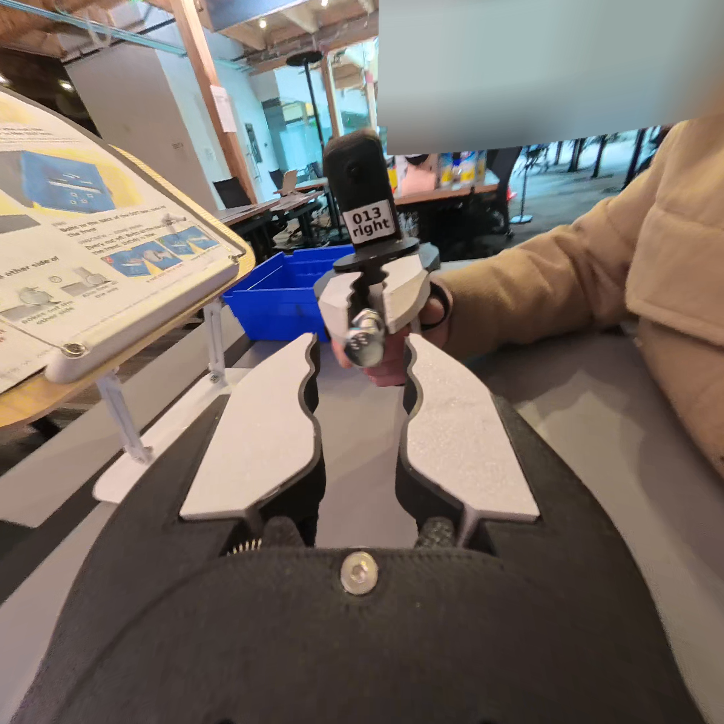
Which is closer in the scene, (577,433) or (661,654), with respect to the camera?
(661,654)

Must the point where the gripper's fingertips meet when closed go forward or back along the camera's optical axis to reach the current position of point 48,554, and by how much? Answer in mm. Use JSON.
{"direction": "forward", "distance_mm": 140}

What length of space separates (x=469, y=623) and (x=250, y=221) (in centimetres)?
307.0

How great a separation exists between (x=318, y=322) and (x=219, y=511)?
436 millimetres

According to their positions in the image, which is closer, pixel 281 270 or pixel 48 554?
pixel 48 554

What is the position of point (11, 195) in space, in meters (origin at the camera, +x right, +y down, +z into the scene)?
(-0.299, -0.142, 0.259)

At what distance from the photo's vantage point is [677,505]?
226mm

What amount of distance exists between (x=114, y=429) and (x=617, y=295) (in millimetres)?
659

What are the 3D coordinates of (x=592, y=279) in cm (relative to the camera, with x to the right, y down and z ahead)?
(26.9, -9.7, 35.4)

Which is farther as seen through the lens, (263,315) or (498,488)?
(263,315)

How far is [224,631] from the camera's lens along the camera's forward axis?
0.043 meters

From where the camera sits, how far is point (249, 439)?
0.077m

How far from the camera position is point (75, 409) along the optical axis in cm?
191.5

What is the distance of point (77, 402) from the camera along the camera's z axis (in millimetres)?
1976

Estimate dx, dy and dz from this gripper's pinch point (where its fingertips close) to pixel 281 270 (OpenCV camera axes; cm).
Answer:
(-17.3, -18.7, 51.2)

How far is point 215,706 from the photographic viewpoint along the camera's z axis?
0.122 feet

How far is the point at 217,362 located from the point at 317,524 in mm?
270

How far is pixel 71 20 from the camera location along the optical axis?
348.2 cm

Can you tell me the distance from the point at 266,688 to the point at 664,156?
17.86 inches

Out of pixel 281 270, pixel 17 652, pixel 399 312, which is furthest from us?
pixel 281 270

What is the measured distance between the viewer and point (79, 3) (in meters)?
3.368

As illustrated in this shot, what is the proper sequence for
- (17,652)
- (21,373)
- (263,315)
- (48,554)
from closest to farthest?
(21,373)
(17,652)
(48,554)
(263,315)

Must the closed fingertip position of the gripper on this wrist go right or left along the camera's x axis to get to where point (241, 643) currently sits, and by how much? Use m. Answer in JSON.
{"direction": "left", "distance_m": 0.017}

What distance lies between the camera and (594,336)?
0.402 m

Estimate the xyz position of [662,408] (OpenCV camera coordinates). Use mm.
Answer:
(292, 45, 295)

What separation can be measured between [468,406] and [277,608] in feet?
0.214

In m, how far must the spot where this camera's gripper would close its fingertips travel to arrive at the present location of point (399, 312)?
0.026
